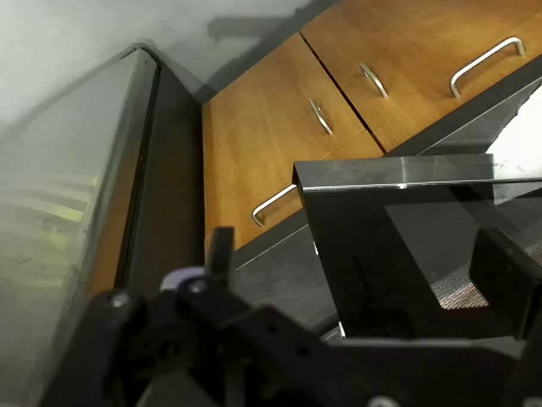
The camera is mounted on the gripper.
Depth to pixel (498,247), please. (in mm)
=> 143 mm
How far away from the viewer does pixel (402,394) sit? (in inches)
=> 2.8 in
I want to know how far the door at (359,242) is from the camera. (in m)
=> 0.411 m
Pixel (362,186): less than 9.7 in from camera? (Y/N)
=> N
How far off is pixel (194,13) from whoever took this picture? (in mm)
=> 1337 mm
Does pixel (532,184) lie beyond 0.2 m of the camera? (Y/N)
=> Y
